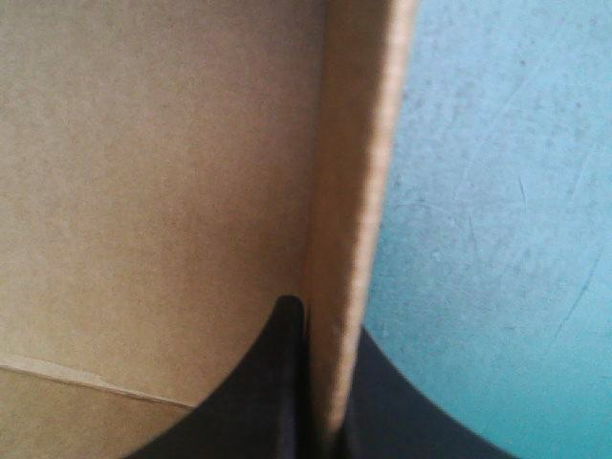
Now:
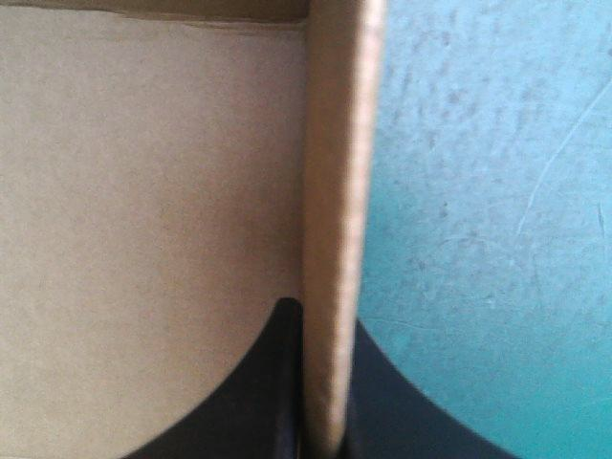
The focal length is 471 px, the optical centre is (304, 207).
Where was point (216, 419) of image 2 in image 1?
on the gripper
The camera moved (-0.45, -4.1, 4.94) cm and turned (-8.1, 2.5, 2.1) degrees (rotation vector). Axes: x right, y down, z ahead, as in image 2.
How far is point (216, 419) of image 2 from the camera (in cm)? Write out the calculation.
In image 1: it moves with the camera, so can't triangulate
Depth ≈ 6.9 cm
